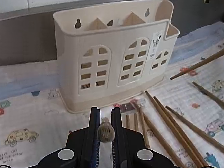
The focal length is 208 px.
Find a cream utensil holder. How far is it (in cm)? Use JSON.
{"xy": [114, 59], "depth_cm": 27.2}
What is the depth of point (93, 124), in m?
0.104
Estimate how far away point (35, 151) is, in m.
0.247
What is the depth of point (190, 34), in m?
0.545
